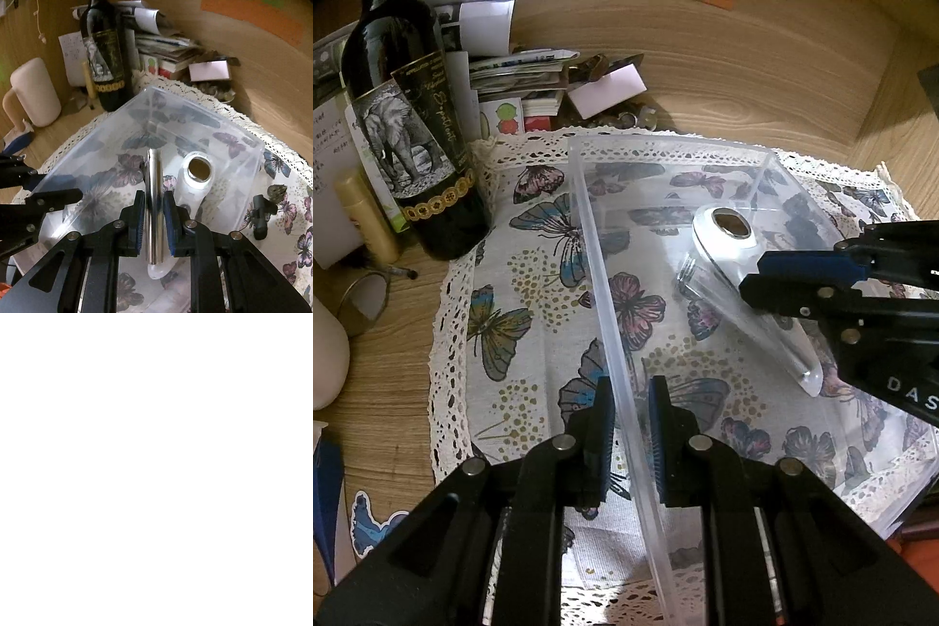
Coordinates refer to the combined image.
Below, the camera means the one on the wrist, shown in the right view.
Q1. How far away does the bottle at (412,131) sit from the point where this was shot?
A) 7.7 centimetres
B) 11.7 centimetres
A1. B) 11.7 centimetres

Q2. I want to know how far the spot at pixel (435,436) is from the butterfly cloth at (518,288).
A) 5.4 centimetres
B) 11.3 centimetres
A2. B) 11.3 centimetres

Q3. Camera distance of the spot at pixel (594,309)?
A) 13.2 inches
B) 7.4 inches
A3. B) 7.4 inches

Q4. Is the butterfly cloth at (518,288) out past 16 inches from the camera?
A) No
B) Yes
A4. A) No

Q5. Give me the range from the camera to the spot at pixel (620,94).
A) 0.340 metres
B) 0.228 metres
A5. B) 0.228 metres

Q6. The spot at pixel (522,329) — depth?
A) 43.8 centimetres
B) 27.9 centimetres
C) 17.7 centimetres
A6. C) 17.7 centimetres

